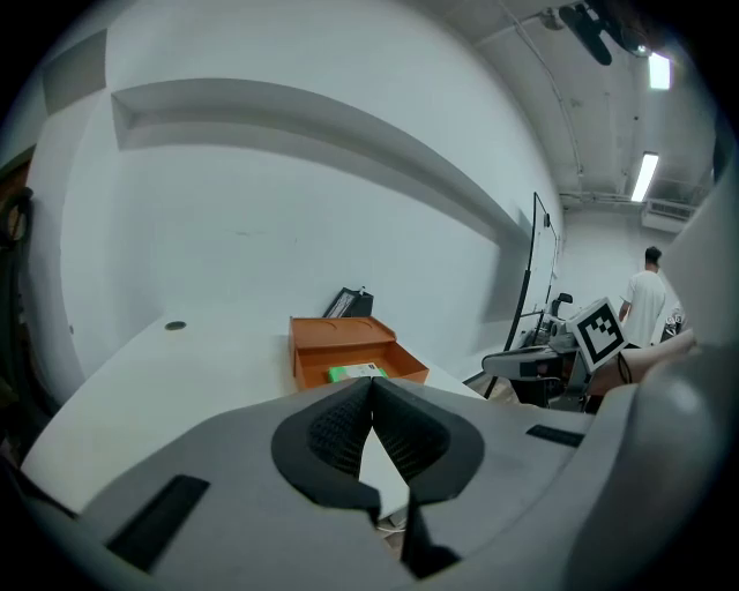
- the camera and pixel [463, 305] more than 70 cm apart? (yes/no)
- yes
